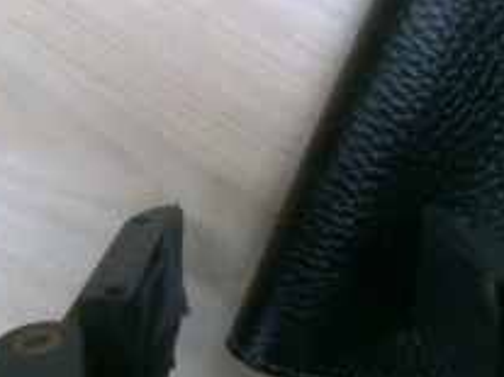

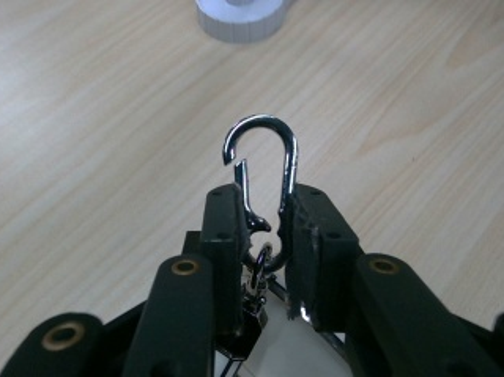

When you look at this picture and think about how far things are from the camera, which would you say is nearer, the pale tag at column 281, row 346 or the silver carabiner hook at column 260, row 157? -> pale tag
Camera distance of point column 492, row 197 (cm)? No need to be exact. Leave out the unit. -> 17
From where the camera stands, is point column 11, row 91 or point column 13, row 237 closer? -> point column 13, row 237
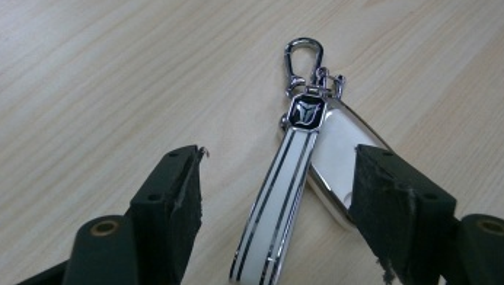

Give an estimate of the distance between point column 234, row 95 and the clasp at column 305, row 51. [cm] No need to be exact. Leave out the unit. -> 5
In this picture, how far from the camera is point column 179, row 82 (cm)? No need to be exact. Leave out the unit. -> 18
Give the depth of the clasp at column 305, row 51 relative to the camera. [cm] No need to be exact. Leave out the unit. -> 18
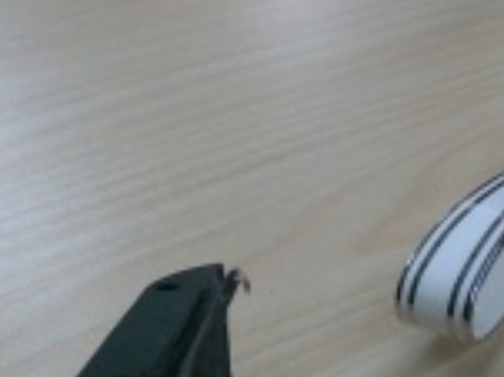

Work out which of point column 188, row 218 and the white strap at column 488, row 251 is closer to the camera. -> white strap at column 488, row 251
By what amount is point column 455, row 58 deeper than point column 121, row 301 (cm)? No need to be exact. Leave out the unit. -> 10
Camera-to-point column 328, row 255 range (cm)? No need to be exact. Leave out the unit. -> 19
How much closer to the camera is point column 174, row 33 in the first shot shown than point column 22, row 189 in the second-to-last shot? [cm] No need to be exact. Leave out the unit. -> 4
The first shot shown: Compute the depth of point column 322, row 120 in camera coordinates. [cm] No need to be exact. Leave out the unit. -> 11
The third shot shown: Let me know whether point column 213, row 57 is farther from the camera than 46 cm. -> No.
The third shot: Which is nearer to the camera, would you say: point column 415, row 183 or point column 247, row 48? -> point column 415, row 183
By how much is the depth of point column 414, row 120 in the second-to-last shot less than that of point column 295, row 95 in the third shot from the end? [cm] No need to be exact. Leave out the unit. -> 3
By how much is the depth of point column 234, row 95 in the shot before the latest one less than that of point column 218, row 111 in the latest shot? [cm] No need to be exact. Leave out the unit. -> 8
